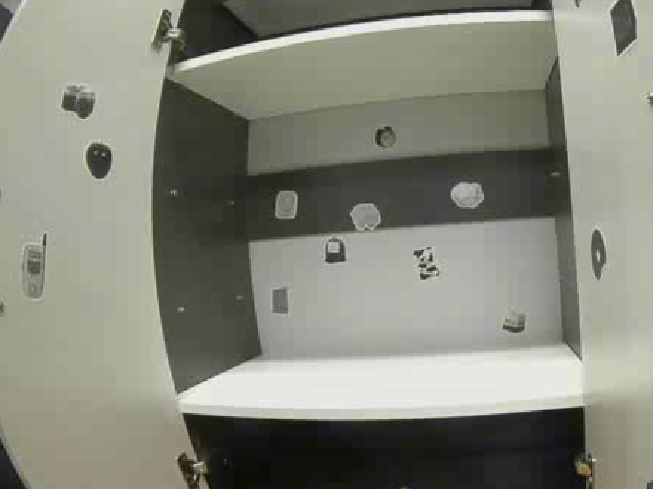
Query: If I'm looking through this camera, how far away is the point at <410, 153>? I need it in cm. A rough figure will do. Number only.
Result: 74
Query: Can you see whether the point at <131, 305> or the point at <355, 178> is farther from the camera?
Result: point at <355, 178>
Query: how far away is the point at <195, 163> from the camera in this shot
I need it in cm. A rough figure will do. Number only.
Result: 67
